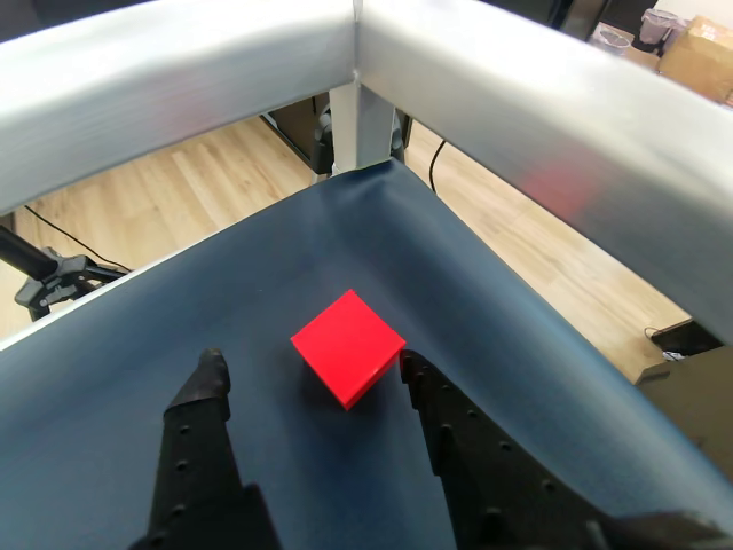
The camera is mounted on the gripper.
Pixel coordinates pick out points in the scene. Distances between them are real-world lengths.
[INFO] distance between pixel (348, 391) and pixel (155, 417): 0.066 meters
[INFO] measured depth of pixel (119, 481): 0.139 meters
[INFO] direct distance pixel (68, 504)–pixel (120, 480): 0.022 meters
